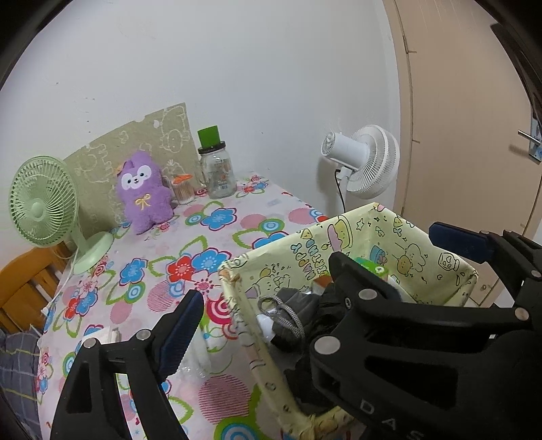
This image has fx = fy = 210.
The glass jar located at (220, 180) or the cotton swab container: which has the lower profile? The cotton swab container.
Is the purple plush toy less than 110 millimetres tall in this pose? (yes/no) No.
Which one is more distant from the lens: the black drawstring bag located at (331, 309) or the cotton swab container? The cotton swab container.
